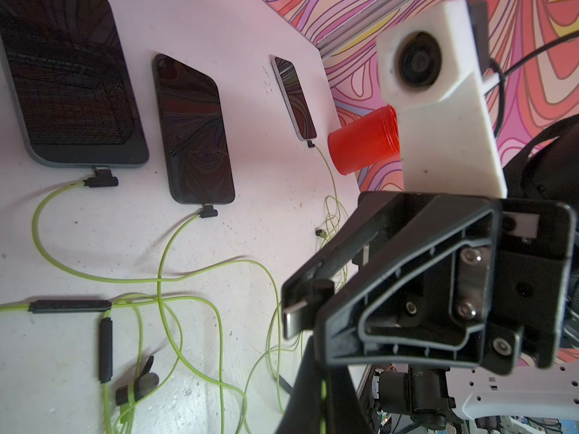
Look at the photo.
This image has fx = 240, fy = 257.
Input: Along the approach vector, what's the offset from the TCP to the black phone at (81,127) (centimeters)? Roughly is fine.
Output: Approx. 12 cm.
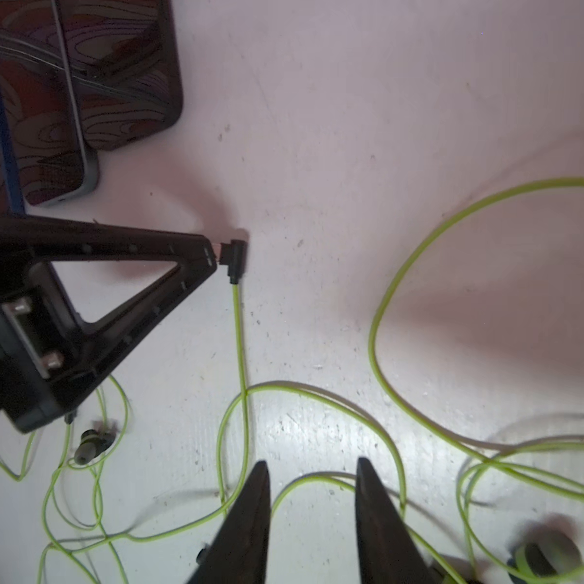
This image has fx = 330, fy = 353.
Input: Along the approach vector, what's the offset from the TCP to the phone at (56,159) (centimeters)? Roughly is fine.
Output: Approx. 15 cm.
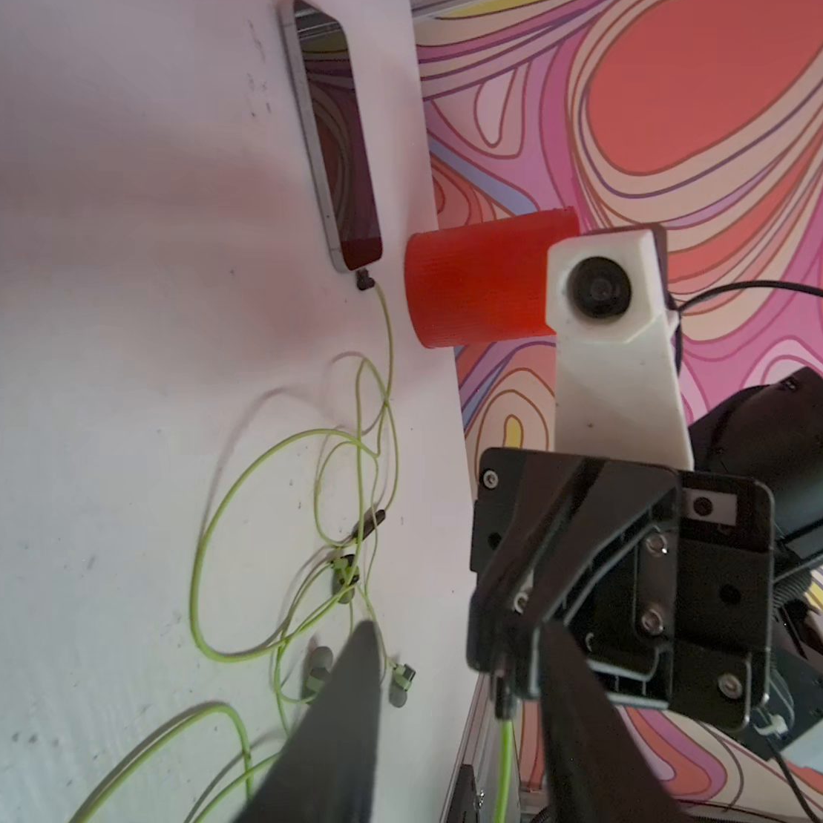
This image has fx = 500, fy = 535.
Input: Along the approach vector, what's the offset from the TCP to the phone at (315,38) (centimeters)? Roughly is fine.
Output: Approx. 29 cm.
